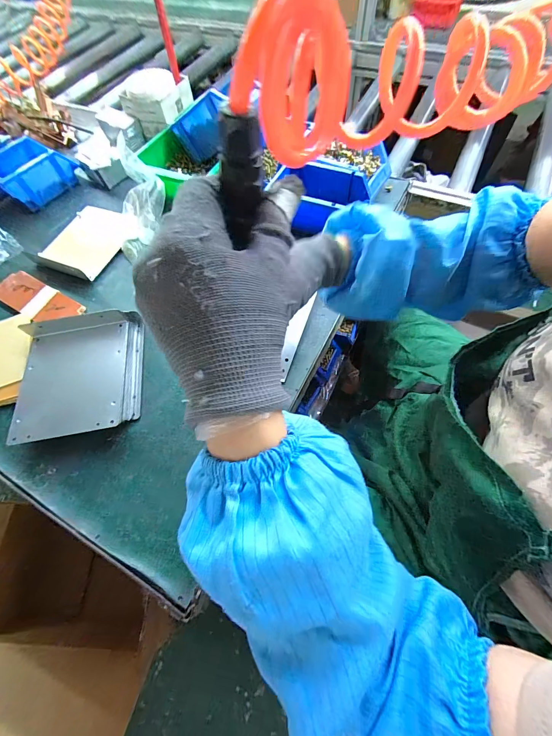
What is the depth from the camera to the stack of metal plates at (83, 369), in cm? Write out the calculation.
Edges: (22, 377), (143, 377)
Physical size across the line of sight ≈ 16.6 cm
Size in the image = 143 − 22 = 121 px
Focal length ≈ 290 px
Distance from the camera = focal length × physical size / size in the image = 290 × 16.6 / 121 = 39.8 cm
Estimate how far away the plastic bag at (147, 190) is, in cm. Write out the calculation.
Edges: (122, 132), (129, 261)
Physical size across the line of sight ≈ 23.0 cm
Size in the image = √((129 − 122)² + (261 − 132)²) = 129 px
Distance from the camera = focal length × physical size / size in the image = 290 × 23.0 / 129 = 51.7 cm
